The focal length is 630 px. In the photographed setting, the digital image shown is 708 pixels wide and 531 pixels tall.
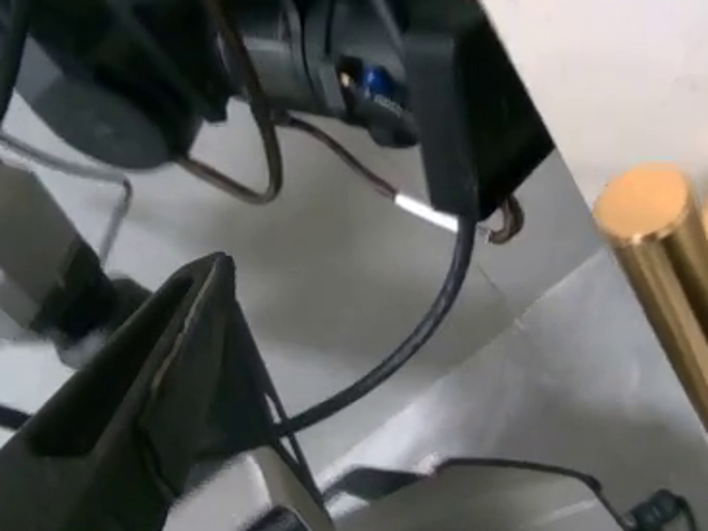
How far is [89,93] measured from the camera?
0.294 m

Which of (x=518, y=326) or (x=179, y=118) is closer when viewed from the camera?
(x=179, y=118)

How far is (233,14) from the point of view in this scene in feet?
0.882

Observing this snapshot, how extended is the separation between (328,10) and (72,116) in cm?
13.9

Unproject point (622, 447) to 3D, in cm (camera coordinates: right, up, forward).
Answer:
(34.1, -23.1, 75.3)

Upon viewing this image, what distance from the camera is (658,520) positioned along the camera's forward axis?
49.0cm

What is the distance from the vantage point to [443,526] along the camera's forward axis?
0.558m

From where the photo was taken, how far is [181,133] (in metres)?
0.310

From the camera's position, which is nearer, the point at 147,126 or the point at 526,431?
the point at 147,126

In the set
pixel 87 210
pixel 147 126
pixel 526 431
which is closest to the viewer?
pixel 147 126

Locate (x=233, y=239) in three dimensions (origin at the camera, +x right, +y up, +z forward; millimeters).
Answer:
(-125, 27, 690)

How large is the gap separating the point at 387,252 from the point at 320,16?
515 millimetres

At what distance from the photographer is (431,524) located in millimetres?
564

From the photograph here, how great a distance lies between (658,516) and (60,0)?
21.28 inches

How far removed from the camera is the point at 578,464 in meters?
0.780

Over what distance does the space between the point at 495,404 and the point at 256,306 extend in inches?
15.32

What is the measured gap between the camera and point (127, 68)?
0.292 m

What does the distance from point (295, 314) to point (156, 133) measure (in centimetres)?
49.2

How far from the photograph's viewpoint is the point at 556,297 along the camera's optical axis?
0.892m

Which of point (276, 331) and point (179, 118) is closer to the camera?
point (179, 118)

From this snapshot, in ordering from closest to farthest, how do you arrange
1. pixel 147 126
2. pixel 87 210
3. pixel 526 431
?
pixel 147 126, pixel 87 210, pixel 526 431

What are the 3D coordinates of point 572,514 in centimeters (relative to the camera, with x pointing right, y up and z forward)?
(18.4, -21.1, 50.3)

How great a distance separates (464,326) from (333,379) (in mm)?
198
